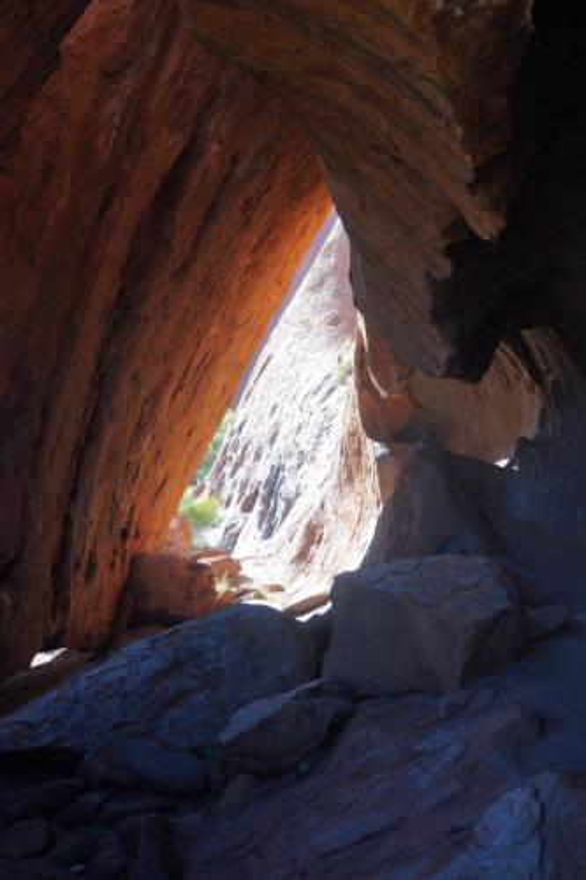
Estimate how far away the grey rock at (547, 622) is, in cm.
474.6
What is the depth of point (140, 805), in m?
3.951
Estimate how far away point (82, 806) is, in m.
3.902
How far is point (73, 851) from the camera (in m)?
3.533
